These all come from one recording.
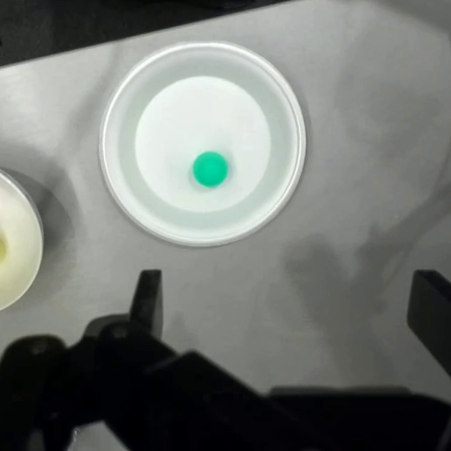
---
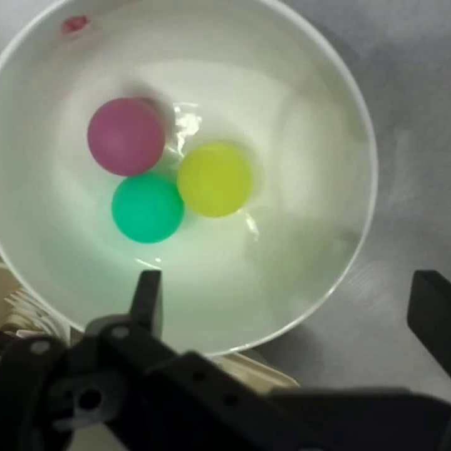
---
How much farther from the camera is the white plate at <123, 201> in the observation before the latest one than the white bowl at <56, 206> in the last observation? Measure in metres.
0.267 meters.
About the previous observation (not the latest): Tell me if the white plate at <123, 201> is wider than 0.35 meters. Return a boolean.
False
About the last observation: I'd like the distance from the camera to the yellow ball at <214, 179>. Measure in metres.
0.238 meters.
